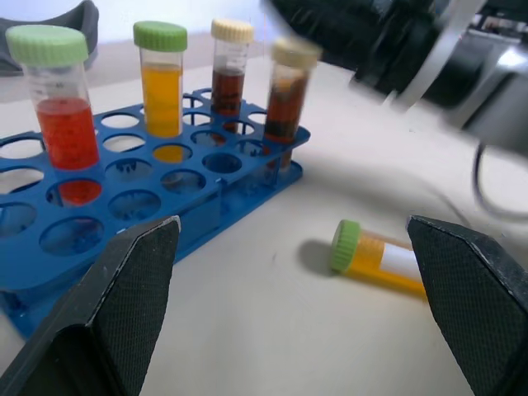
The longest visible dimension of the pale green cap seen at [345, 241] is 34 millimetres.
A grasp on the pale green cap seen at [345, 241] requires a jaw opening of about 15 millimetres.
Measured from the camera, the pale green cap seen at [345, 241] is 206 millimetres away.
